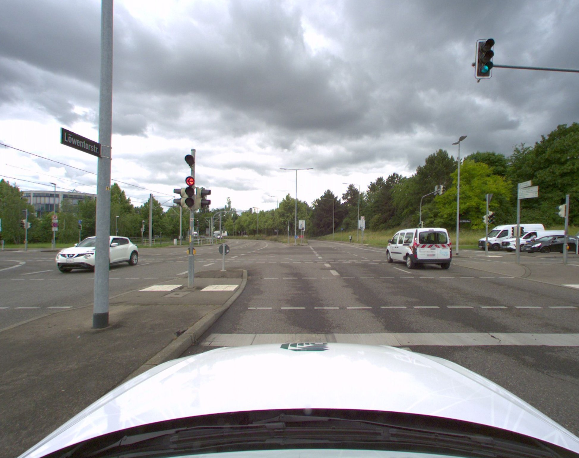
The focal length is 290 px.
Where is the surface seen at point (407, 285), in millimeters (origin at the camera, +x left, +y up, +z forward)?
(-3497, -1659, 8396)

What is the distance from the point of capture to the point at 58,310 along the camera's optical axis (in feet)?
20.2

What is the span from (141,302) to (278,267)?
24.1 ft

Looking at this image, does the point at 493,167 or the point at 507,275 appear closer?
the point at 507,275

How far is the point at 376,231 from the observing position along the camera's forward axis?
228ft

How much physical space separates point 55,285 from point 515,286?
13971 mm

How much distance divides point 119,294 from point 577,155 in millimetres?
57089

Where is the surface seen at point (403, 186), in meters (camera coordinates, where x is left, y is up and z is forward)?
(-24.41, 8.98, 60.63)

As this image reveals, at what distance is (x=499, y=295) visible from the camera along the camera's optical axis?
6840 millimetres

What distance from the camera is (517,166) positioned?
54560mm

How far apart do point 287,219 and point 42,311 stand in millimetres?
55508

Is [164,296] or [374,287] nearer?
[164,296]

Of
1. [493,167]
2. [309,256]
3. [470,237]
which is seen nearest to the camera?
[309,256]

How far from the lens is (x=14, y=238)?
47.8m

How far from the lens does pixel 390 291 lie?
744 cm

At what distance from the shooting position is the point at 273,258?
738 inches

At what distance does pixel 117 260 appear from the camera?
45.8 ft

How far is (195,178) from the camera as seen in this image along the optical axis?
8358mm

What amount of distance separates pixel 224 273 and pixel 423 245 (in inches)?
314

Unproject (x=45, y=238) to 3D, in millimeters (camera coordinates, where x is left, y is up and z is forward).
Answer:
(46132, -1859, 56270)

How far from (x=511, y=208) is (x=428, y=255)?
4337 centimetres

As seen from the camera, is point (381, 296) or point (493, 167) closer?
point (381, 296)

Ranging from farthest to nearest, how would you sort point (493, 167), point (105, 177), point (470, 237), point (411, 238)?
point (493, 167)
point (470, 237)
point (411, 238)
point (105, 177)
